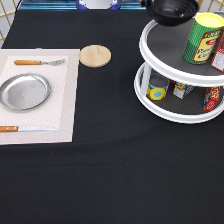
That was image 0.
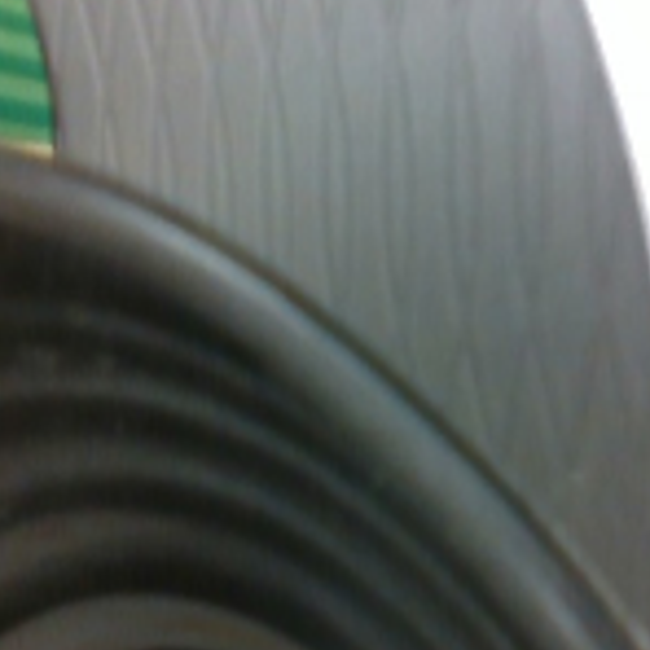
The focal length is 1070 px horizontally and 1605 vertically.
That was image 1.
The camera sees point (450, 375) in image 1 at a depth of 157 mm.
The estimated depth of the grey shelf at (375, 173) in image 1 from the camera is 160 mm.
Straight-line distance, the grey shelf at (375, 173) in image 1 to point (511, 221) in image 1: 21 mm.
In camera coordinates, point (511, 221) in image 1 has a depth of 153 mm.
